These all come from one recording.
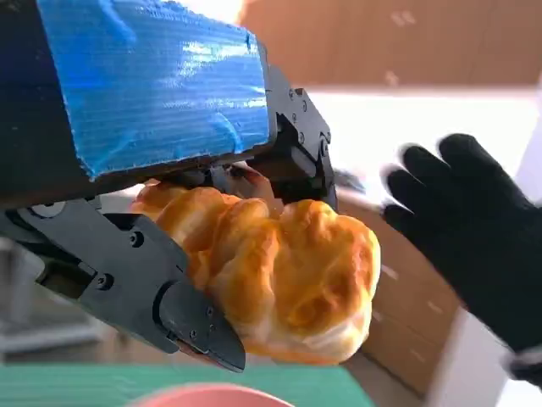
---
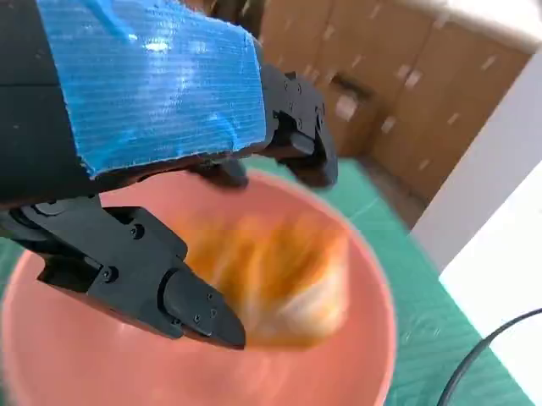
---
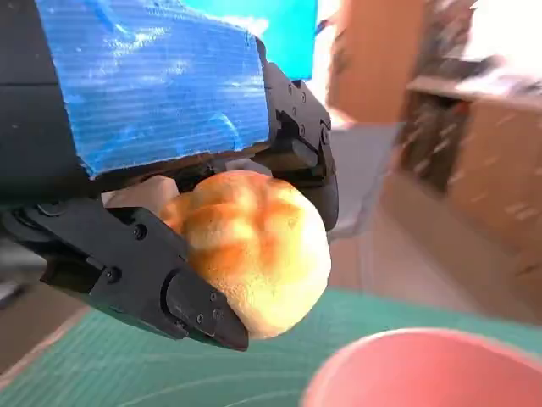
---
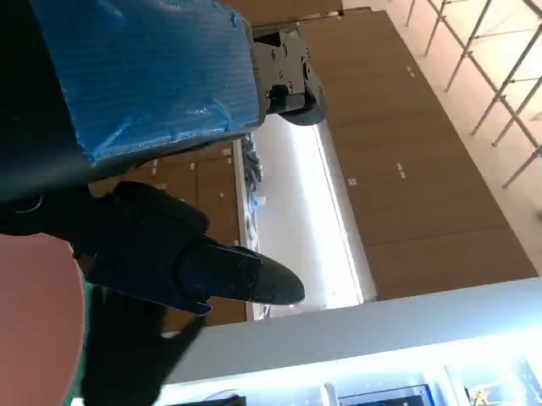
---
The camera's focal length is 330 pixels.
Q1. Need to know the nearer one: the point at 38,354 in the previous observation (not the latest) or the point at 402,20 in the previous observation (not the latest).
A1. the point at 38,354 in the previous observation (not the latest)

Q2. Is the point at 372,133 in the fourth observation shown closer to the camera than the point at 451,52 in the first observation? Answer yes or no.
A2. no

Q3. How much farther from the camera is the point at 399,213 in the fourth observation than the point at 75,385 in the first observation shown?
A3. 165 cm

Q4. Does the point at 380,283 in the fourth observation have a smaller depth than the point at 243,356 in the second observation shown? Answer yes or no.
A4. no

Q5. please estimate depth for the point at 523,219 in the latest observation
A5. roughly 236 cm

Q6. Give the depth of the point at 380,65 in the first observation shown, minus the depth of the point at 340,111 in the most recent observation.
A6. -55 cm

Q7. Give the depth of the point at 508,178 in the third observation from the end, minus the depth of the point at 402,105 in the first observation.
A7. -125 cm

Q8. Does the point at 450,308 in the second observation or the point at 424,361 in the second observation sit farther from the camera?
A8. the point at 450,308 in the second observation

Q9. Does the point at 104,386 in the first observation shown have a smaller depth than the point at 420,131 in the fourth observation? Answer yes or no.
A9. yes

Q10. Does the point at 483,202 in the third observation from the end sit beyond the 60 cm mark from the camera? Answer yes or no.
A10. yes

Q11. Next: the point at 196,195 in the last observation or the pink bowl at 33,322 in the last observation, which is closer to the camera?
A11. the pink bowl at 33,322 in the last observation

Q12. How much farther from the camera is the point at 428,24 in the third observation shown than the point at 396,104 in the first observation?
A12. 79 cm

